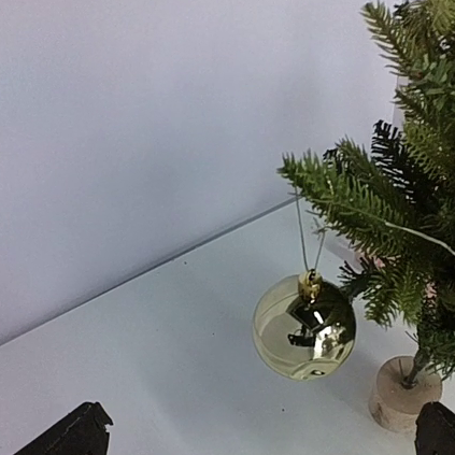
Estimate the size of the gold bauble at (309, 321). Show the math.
True size ~ 5.4 cm
Edge pixels: (267, 364), (340, 291)
Size in pixels = sqrt((340 - 267)**2 + (364 - 291)**2) = 103 px
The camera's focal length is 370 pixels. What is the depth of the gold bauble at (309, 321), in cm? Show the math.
Depth = focal length * true size / size in pixels = 370 * 5.4 / 103 = 19.4 cm
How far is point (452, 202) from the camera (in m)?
0.152
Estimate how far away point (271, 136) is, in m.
0.649
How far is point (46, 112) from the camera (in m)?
0.385
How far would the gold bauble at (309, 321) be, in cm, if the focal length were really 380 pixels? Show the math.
Depth = focal length * true size / size in pixels = 380 * 5.4 / 103 = 19.9 cm
